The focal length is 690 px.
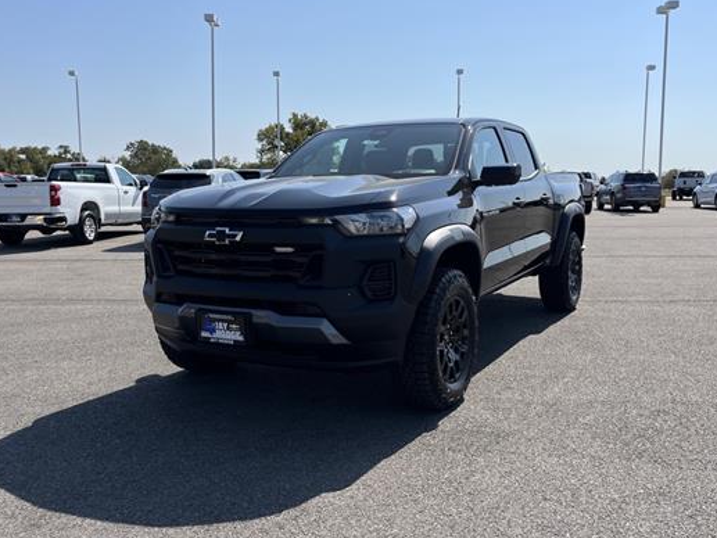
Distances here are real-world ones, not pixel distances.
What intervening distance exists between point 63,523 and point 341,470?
1.31 metres

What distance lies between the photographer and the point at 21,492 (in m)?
3.38

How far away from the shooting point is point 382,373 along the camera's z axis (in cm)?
536

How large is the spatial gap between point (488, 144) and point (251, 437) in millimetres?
3047

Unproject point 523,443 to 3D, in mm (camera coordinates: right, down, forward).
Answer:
(927, 977, 3881)

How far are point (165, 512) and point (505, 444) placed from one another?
6.04 feet

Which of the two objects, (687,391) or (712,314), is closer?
(687,391)

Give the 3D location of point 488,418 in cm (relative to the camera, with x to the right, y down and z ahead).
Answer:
(81, 92, 429)

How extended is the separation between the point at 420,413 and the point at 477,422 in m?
0.36

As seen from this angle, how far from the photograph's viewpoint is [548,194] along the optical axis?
6.73 meters

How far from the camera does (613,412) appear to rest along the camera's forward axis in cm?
435

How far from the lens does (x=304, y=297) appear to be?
371 centimetres

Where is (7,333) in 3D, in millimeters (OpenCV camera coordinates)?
(-3438, 630, 6833)

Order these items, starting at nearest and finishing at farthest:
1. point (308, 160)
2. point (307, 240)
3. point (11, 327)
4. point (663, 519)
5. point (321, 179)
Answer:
point (663, 519) < point (307, 240) < point (321, 179) < point (308, 160) < point (11, 327)

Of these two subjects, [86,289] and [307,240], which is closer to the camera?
[307,240]

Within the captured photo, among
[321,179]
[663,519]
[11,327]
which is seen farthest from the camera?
[11,327]

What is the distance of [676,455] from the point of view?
3.68m

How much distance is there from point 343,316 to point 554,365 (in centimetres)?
243

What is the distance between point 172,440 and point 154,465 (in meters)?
0.34

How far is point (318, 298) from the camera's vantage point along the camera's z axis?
12.1 ft

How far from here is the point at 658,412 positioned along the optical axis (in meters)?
4.34

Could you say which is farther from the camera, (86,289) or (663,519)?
(86,289)

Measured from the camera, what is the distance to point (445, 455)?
12.2 ft
